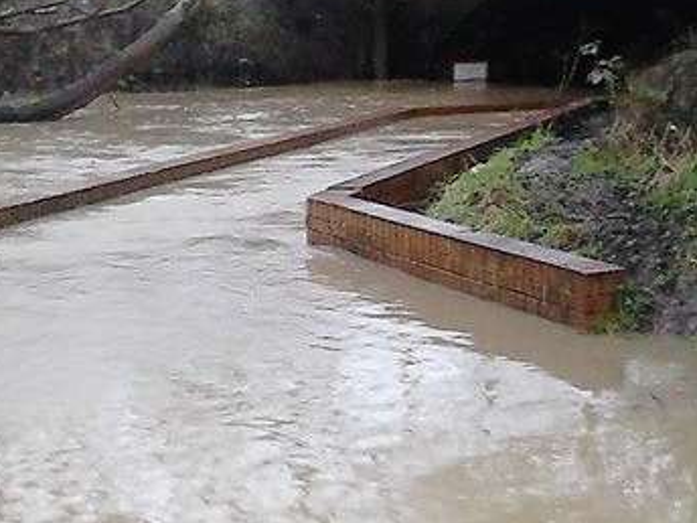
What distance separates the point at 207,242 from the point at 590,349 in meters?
3.97

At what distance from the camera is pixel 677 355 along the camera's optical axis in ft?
26.3

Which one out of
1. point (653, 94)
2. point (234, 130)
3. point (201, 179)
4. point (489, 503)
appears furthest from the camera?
point (234, 130)

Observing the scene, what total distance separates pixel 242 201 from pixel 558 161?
118 inches

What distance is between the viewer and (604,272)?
28.0 feet

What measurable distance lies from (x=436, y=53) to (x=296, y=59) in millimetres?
2541

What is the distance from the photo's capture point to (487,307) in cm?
917

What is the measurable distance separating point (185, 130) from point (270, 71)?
8.27 meters

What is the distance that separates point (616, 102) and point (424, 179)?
1674mm

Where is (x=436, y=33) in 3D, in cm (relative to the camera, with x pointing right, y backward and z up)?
(154, -2983, 397)

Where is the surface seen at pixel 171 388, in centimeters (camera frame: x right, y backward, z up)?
(-78, -747, -56)

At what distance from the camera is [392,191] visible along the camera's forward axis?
39.9 feet

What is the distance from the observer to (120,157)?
17.8 m

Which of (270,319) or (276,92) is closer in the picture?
(270,319)

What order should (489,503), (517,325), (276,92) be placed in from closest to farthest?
(489,503)
(517,325)
(276,92)

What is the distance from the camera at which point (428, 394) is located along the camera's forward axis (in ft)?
24.3

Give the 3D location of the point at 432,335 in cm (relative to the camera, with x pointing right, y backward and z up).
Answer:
(42, -854, -37)

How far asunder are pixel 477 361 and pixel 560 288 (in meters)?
0.90

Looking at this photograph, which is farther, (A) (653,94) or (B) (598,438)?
(A) (653,94)

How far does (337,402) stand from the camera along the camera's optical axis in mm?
7266

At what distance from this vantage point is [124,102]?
2530 centimetres

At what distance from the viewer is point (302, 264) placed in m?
10.6

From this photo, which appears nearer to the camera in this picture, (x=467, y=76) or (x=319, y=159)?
(x=319, y=159)
